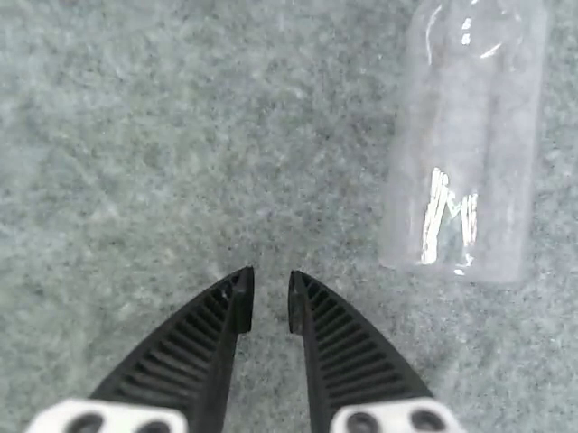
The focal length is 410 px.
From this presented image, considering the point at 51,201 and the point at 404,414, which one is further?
the point at 51,201

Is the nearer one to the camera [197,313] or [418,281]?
[197,313]

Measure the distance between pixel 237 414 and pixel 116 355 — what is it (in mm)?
42

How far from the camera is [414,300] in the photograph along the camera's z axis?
0.476 ft

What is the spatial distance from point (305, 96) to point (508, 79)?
8.2 centimetres

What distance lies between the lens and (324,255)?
0.139m

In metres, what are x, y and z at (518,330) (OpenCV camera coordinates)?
(0.083, 0.043, 0.154)

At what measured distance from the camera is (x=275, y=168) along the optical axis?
136 millimetres

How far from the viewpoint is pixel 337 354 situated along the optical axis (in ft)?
0.311

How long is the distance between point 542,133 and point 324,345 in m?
0.126

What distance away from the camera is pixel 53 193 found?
0.399ft

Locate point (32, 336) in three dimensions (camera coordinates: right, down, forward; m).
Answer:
(-0.077, 0.035, 0.119)

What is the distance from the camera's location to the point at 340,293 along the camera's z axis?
0.140 m

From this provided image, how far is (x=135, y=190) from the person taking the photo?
12.6 cm

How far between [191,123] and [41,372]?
0.087 m

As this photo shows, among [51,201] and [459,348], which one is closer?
[51,201]

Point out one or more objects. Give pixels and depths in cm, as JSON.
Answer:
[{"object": "bare bottle", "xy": [465, 153], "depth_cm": 15.2}]

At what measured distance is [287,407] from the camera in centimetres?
13.4
